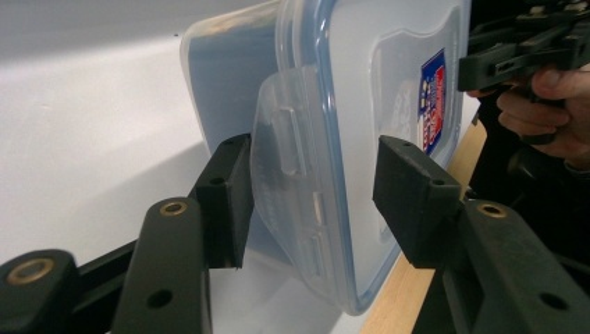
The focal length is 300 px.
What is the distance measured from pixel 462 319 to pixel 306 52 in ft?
0.250

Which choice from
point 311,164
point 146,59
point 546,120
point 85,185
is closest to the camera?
point 311,164

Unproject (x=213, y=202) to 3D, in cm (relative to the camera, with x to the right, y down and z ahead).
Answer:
(-2.2, 0.9, 8.0)

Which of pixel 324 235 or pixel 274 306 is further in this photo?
pixel 274 306

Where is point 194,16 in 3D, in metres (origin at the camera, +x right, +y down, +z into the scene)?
(-0.075, -0.113, 0.224)

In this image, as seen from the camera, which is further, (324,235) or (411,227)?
(324,235)

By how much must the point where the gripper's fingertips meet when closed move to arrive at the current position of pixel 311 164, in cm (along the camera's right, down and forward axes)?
(-0.5, -0.3, -1.3)

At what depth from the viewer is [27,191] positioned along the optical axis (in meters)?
0.122

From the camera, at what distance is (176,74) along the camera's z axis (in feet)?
0.624

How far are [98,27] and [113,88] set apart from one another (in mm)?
45

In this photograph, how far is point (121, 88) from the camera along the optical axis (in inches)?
6.54

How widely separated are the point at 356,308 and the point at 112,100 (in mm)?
159

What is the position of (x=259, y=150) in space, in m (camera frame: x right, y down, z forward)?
(-0.013, -0.006, 0.111)

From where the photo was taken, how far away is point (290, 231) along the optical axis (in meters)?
0.118

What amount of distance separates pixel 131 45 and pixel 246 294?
0.526 feet

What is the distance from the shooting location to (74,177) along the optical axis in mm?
134

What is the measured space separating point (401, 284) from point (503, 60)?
16.9cm

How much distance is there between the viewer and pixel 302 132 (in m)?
0.095

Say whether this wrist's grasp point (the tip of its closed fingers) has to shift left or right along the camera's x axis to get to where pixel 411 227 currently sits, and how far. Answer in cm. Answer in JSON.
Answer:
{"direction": "right", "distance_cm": 2.3}

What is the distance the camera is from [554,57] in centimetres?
19.6

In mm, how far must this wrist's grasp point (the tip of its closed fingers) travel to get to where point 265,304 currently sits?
83

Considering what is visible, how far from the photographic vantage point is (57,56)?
155 mm

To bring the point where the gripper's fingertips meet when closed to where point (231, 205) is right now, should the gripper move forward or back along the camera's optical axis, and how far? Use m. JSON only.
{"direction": "back", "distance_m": 0.030}

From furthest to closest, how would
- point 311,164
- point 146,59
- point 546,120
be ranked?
point 546,120
point 146,59
point 311,164

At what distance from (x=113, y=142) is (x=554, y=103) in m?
0.318

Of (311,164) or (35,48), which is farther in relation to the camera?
(35,48)

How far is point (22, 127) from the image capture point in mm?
132
